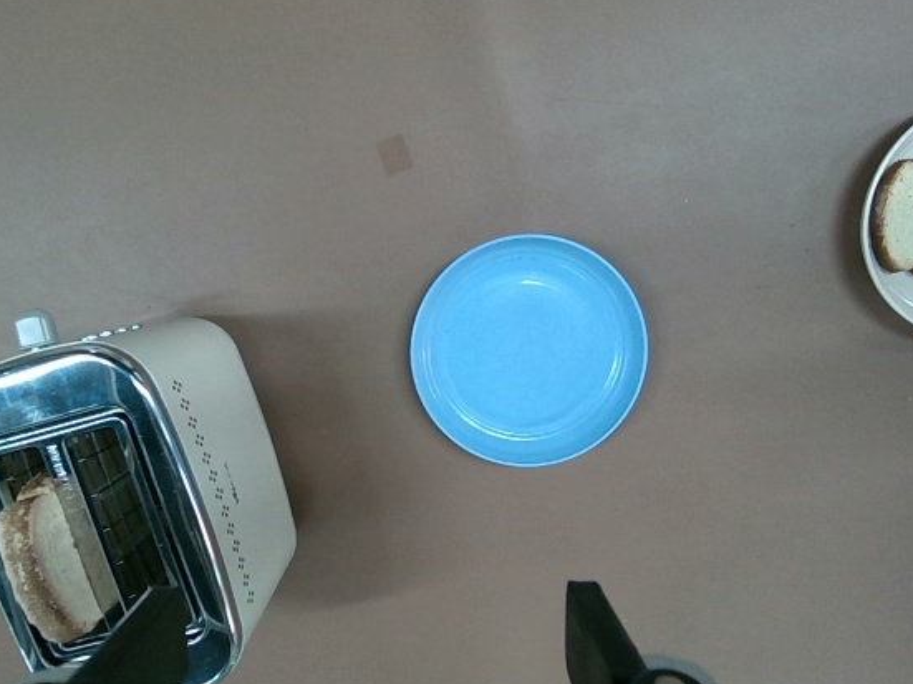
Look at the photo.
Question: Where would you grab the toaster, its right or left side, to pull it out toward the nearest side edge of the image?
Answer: left

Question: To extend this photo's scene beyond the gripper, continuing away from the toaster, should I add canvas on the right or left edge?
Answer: right

